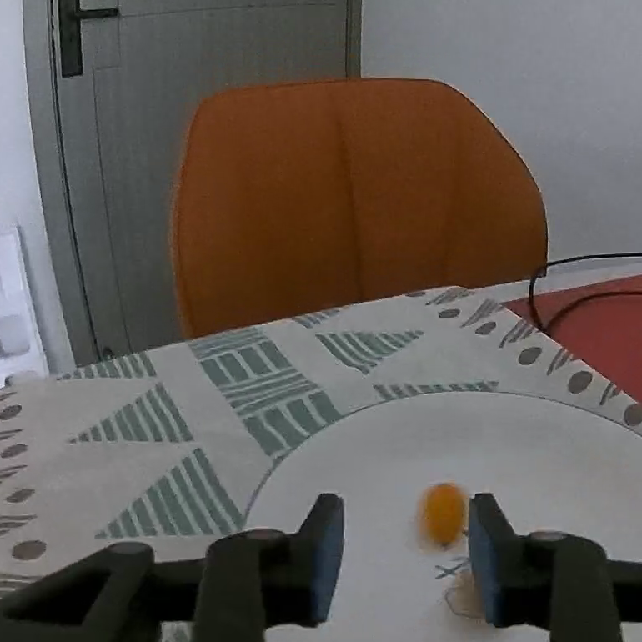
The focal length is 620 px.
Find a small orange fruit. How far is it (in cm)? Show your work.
Pixel: (442, 513)
Endpoints: (438, 548), (445, 482)
Size in the image = sqrt((445 - 438)^2 + (548 - 482)^2) = 66 px
Actual size: about 3.1 cm
Depth = focal length * actual size / size in the image = 620 * 3.1 / 66 = 29.1 cm
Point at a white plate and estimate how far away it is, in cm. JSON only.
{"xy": [540, 438], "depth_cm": 31.9}
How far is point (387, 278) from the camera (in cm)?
78.0
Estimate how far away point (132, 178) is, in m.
1.427
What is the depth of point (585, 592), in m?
0.083
